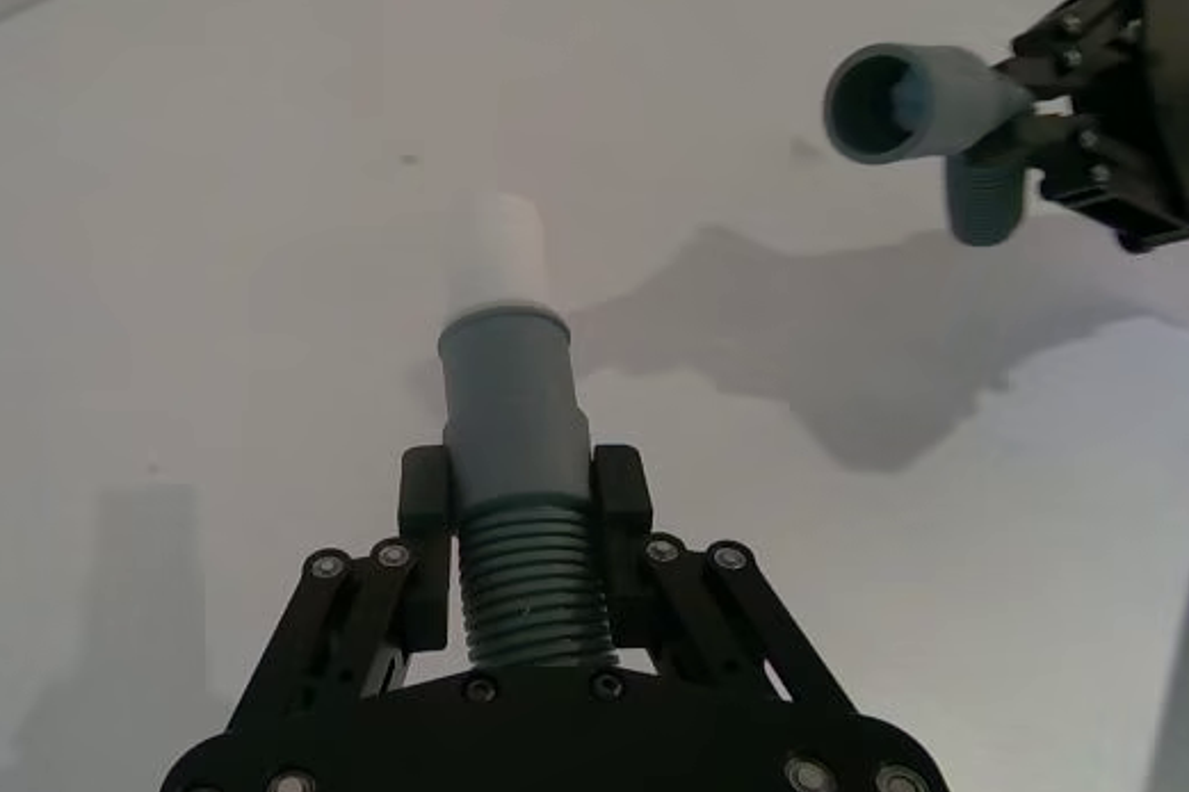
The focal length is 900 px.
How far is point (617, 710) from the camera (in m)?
0.108
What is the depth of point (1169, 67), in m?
0.256
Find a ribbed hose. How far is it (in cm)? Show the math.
Pixel: (530, 585)
Edge pixels: (464, 597), (600, 580)
Size in the image = sqrt((600 - 464)^2 + (597 - 580)^2) = 137 px
Real size: about 2.3 cm
Distance = focal length * real size / size in the image = 900 * 2.3 / 137 = 15.1 cm
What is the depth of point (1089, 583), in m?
0.323
